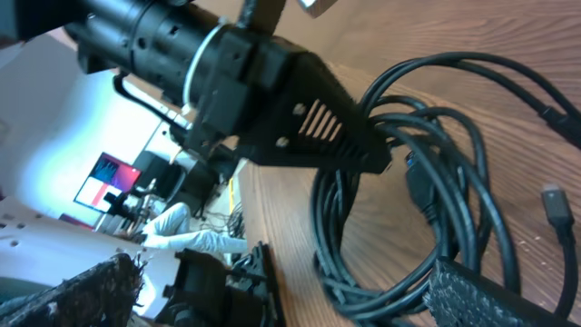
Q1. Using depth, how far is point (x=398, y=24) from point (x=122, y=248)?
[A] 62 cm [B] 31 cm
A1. A

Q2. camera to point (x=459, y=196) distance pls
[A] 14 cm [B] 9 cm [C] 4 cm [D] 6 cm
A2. A

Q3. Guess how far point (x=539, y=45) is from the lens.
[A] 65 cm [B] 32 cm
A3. B

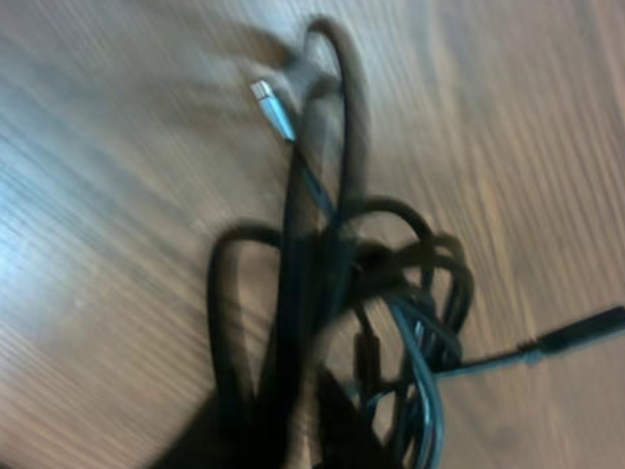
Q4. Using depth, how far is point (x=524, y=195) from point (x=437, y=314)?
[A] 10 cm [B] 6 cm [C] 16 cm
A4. A

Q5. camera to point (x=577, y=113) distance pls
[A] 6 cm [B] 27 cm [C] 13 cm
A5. B

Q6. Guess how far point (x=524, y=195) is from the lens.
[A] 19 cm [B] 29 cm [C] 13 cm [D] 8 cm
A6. B

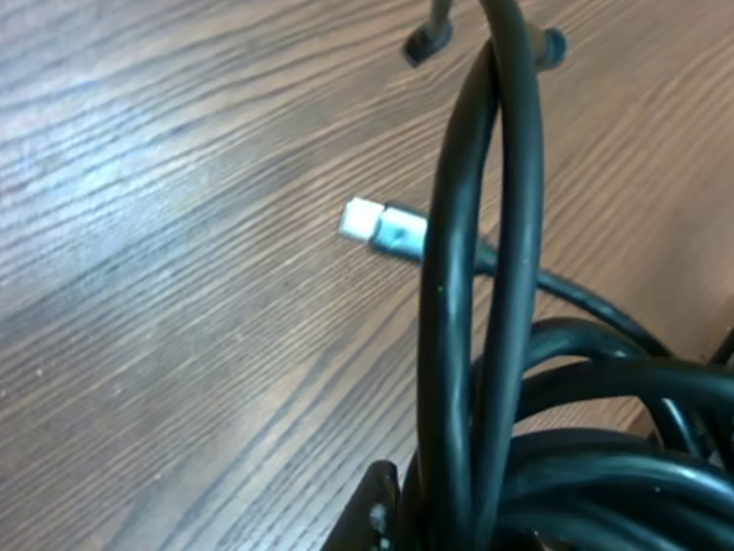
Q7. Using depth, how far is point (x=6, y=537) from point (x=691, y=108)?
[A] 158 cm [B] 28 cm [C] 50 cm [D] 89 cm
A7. C

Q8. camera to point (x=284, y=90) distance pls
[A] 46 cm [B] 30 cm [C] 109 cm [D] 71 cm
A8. B

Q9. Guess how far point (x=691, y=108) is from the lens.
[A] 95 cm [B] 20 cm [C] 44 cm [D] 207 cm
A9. C

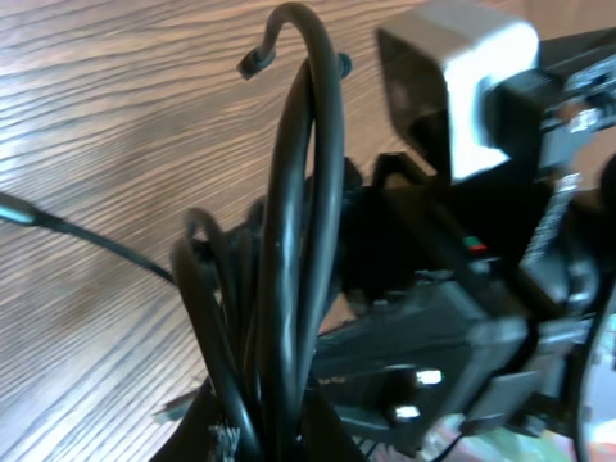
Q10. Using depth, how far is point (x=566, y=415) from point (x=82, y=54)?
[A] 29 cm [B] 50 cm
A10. A

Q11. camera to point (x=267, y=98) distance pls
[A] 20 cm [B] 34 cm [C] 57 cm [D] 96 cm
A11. B

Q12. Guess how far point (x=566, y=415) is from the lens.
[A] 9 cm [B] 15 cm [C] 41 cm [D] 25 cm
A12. B

